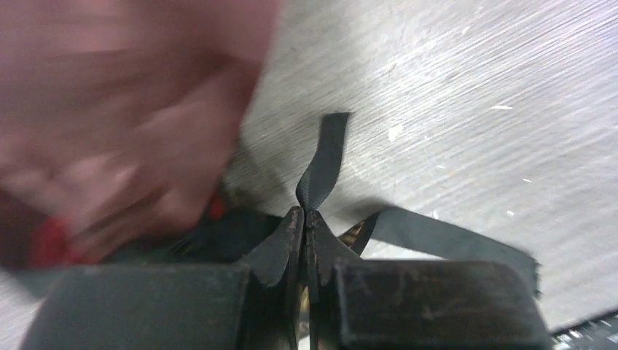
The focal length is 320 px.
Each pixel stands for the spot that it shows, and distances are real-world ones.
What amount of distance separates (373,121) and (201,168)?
113 millimetres

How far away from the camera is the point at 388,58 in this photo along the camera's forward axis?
179 millimetres

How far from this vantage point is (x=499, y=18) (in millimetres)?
172

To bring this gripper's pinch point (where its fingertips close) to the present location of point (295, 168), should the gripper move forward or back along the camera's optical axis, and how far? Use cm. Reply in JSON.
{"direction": "forward", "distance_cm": 4.9}

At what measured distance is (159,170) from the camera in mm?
112

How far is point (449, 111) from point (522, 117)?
4.5cm

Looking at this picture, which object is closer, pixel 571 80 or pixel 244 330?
pixel 244 330

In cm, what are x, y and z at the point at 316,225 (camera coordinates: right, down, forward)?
(0.3, 1.8, 11.5)

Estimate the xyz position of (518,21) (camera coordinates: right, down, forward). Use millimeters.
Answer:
(116, -86, 173)

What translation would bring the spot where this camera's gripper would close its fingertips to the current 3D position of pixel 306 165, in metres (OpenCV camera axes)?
(0.001, -0.025, 0.048)

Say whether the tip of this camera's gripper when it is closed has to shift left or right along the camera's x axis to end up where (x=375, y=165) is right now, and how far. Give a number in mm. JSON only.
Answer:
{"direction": "right", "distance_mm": 44}

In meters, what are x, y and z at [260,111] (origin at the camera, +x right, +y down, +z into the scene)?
(-0.029, -0.039, 0.188)

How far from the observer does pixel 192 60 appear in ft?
0.269

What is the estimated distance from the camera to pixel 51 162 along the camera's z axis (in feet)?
0.321

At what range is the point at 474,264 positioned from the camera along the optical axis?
35 mm

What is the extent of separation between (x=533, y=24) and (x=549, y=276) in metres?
0.169

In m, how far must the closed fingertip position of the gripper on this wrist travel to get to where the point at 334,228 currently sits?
0.065

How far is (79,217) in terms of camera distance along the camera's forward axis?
113 millimetres

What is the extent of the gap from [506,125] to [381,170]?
0.262ft

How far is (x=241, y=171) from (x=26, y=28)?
13.6 centimetres

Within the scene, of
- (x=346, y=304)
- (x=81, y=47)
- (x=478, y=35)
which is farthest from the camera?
(x=478, y=35)

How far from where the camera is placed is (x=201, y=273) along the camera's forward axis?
0.034m

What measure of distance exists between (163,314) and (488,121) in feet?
0.675

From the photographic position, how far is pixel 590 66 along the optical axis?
18.0 cm

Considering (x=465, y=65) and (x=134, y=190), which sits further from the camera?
(x=465, y=65)

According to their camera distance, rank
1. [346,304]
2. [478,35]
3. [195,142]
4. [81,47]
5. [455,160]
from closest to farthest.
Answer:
[346,304] → [81,47] → [195,142] → [478,35] → [455,160]
